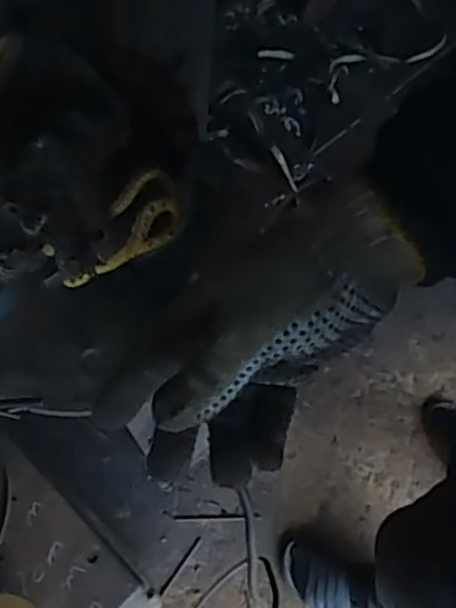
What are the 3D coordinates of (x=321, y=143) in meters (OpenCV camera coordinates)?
(0.140, -0.241, 1.082)

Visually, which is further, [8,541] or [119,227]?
[8,541]

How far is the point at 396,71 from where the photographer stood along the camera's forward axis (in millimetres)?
1145

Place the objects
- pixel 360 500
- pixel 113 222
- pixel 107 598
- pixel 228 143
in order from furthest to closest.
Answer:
pixel 360 500 → pixel 228 143 → pixel 107 598 → pixel 113 222

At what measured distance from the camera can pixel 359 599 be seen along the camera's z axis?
113.1 centimetres

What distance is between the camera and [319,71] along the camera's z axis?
1113 millimetres

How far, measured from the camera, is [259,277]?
0.978 ft

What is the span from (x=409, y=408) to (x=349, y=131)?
538mm

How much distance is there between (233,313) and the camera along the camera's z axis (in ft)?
0.980

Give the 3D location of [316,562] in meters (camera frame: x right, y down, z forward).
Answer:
(0.149, 0.442, 1.174)

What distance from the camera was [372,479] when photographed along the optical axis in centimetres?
127.7

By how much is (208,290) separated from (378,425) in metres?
1.075

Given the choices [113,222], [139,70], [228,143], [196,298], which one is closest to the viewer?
[196,298]

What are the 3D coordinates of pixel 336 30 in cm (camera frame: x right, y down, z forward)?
(17.0, -43.6, 115.6)

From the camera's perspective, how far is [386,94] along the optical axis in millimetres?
1124

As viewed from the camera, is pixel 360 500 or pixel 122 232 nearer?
pixel 122 232

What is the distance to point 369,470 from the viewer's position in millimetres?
1285

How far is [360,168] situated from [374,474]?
1.813ft

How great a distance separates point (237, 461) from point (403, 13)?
1.076 meters

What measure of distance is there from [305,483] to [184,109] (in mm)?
952

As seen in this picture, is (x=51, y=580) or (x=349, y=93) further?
(x=349, y=93)

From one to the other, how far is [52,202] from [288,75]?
841mm

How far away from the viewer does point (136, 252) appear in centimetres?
38.8
